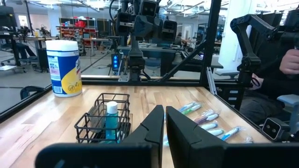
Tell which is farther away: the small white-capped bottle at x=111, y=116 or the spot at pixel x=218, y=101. spot at pixel x=218, y=101
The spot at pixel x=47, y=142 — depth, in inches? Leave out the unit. 14.2
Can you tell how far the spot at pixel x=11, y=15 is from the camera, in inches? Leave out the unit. 131.1
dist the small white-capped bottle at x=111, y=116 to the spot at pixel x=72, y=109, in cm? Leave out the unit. 29.7
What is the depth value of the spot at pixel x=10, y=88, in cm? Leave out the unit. 267.0
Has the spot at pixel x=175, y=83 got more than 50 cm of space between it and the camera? Yes
